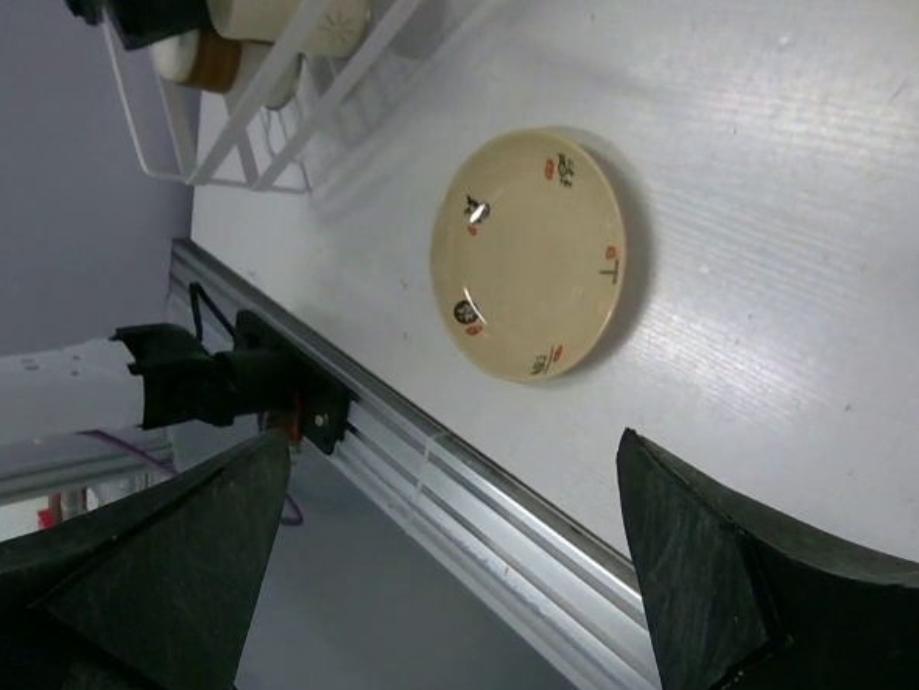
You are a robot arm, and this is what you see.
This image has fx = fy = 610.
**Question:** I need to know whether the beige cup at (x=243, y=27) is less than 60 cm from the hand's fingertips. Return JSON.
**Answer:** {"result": true}

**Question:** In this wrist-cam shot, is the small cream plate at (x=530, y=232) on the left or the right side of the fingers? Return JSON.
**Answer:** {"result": "right"}

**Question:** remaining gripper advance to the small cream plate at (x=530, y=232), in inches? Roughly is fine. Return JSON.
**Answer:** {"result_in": 9}

